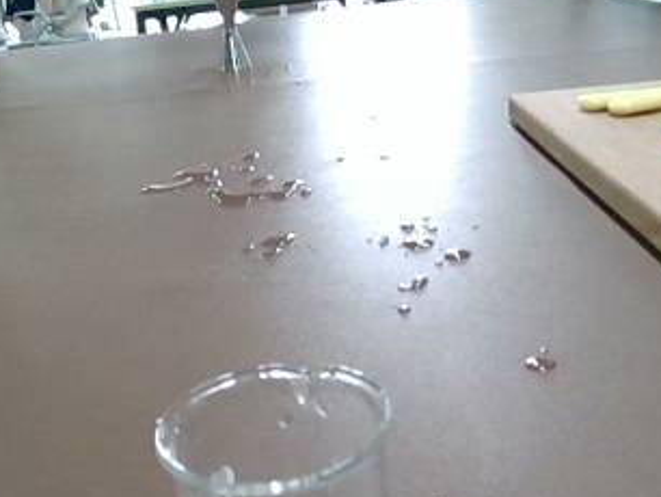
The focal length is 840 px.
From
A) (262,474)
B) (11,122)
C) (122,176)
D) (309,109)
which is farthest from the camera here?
(11,122)

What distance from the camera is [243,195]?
0.547m

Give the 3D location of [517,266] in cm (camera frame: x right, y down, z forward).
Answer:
(8.6, 0.9, 39.1)

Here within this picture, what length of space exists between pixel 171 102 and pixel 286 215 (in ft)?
1.493

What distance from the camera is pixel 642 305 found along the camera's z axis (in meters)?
0.340

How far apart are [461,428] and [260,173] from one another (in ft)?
1.176

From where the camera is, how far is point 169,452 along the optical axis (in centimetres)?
17.9

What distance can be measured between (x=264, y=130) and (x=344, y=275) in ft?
1.135

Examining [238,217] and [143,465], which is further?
[238,217]

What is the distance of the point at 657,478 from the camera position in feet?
0.764

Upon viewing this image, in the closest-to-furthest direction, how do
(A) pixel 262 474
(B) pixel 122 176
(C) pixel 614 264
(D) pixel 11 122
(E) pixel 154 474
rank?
(A) pixel 262 474 < (E) pixel 154 474 < (C) pixel 614 264 < (B) pixel 122 176 < (D) pixel 11 122

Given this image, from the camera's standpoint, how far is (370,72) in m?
0.960

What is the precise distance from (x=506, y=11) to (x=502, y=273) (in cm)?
105.8

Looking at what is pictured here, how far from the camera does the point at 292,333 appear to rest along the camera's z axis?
0.346 metres

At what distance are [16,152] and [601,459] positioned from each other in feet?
2.109

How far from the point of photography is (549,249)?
407 millimetres

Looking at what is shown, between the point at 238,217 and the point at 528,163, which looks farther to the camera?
the point at 528,163

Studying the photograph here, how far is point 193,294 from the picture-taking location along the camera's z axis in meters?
0.399

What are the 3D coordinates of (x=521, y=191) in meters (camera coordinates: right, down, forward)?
(0.111, -0.032, 0.498)

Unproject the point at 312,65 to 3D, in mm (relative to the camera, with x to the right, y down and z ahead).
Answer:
(-23, -216, 1039)

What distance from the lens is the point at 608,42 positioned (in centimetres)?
98.1

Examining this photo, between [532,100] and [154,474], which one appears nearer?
[154,474]

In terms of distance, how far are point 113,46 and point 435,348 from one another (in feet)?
4.303
